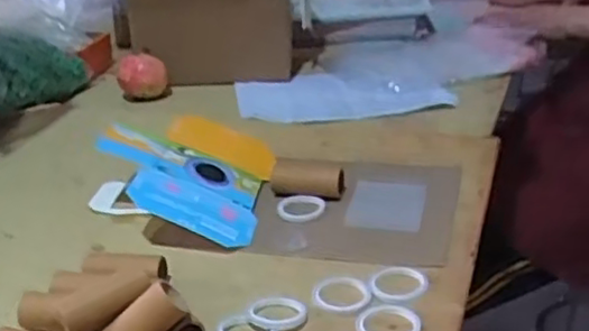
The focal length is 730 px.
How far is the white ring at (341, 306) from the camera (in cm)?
60.5
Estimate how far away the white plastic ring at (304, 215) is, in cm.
73.9
